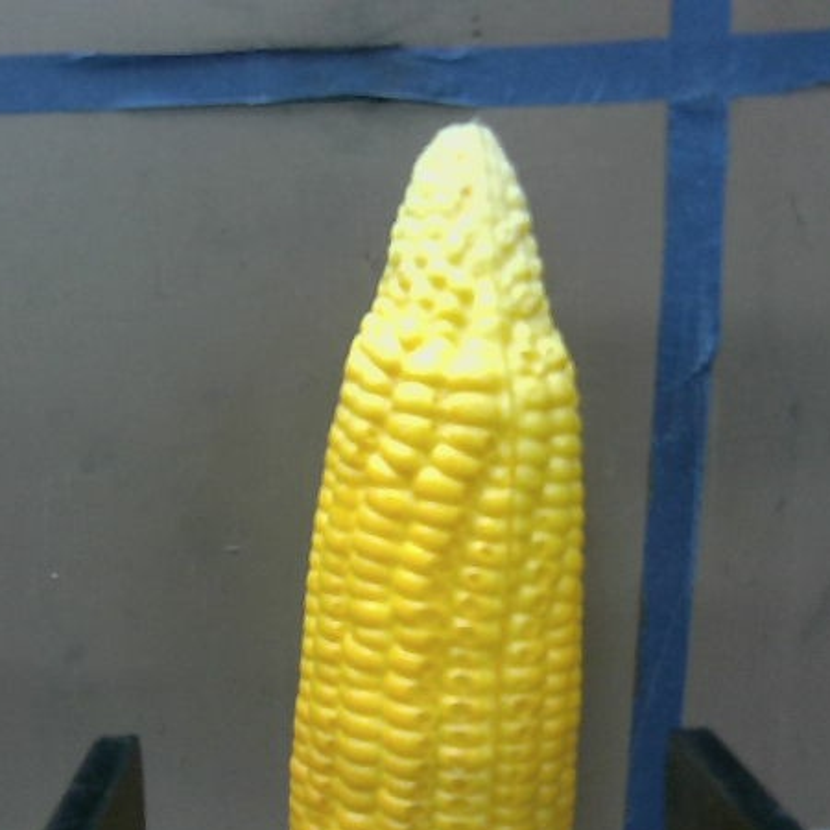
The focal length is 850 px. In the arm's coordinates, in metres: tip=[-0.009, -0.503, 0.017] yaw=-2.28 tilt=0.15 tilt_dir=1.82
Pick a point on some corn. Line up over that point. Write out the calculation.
Corn: at (438, 701)
Going straight down, the gripper lands at: (395, 752)
Offset right in the image ≈ 0.007 m
Offset up in the image ≈ 0.026 m
Image right, in the arm's axes = (cos(yaw), sin(yaw)) = (cos(-2.28), sin(-2.28)) = (-0.651, -0.759)
Image up, in the arm's axes = (-sin(yaw), cos(yaw)) = (0.759, -0.651)
Move = offset right × image right + offset up × image up = 0.007 × (-0.651, -0.759) + 0.026 × (0.759, -0.651) = (0.015, -0.022) m
Target = tip + move = (-0.009, -0.503) + (0.015, -0.022) = (0.006, -0.525) m
Distance to move = √(0.015² + (-0.022)²) = 0.027 m
Lined up before the move (within 0.02 m)? 0.027 ≥ 0.02, so no
